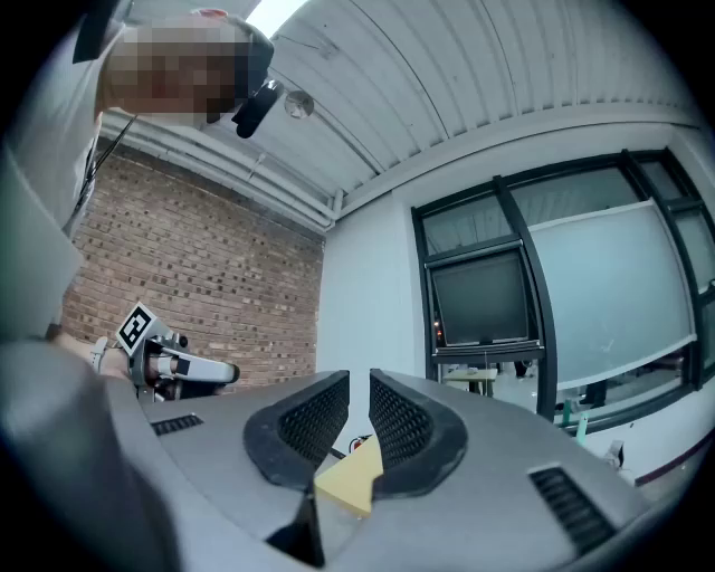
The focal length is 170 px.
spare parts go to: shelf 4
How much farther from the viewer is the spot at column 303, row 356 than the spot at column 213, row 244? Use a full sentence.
Measured from the camera, the spot at column 303, row 356 sits behind the spot at column 213, row 244 by 0.48m.
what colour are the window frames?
the window frames are black.
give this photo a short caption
gripper view of a room with a brick wall
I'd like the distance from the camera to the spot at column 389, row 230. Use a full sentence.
From the viewpoint of this photo, the spot at column 389, row 230 is 1.53m away.
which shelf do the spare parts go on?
they go on shelf 4.
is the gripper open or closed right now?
it's nearly closed, with just a narrow gap between the jaws.
